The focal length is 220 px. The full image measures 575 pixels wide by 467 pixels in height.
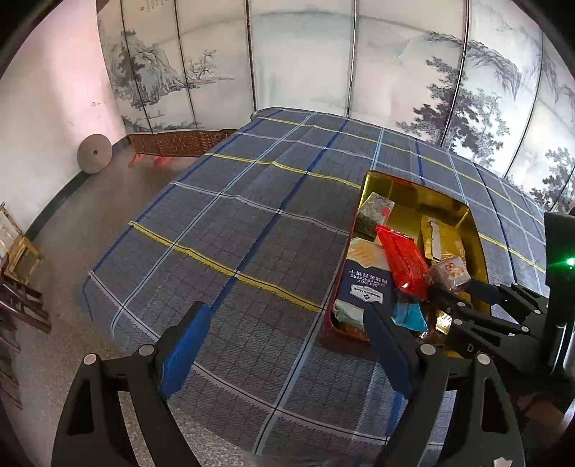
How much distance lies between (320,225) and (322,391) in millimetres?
199

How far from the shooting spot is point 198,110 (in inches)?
45.97

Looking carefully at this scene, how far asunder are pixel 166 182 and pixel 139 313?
1.528 m

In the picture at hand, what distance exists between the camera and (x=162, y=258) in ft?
0.840

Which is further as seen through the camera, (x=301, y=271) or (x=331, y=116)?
(x=331, y=116)

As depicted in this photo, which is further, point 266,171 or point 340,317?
point 266,171

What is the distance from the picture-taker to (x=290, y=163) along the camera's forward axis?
0.385 m

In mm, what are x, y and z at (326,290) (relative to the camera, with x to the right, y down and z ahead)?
(42, 49, 228)

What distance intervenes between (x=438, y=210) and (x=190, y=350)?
35.3 cm

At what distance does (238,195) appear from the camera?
327mm

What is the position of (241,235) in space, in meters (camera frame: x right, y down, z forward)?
(-0.057, -0.011, 0.278)

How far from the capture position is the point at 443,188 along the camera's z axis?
352mm

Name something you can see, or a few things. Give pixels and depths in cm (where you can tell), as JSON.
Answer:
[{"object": "painted folding screen", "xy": [305, 61], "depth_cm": 78.0}, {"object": "round stone disc", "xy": [95, 154]}, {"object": "red packet", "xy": [402, 257], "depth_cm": 20.3}, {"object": "plaid tablecloth", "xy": [233, 222], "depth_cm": 29.3}, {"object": "grey wrapped snack block", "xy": [449, 273], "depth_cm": 16.6}, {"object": "gold tin tray", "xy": [477, 229]}]

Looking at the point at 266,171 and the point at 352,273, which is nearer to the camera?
the point at 352,273

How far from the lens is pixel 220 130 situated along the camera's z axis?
4.128 feet

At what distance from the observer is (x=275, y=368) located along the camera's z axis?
0.581 feet

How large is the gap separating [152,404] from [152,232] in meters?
0.294

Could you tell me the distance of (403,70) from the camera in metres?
0.643
